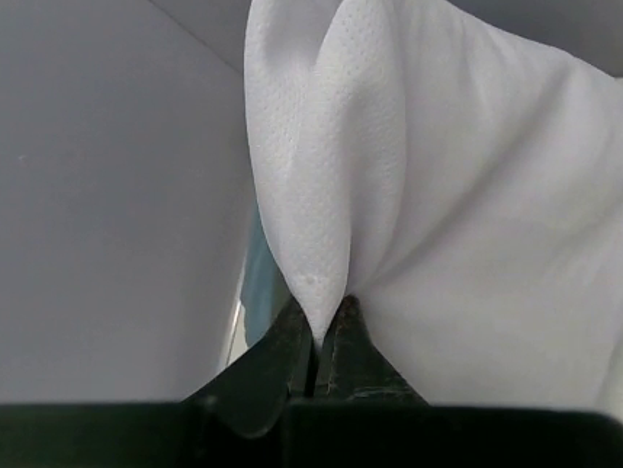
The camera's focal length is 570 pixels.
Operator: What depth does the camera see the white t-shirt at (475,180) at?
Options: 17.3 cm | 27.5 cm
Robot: 17.3 cm
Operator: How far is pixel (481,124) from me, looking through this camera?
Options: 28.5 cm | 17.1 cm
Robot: 17.1 cm
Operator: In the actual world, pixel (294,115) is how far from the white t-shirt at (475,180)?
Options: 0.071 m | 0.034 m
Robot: 0.071 m
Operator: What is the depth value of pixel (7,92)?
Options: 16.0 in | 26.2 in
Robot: 16.0 in
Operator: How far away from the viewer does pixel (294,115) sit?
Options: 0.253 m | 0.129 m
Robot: 0.129 m
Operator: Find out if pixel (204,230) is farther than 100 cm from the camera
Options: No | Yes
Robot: No
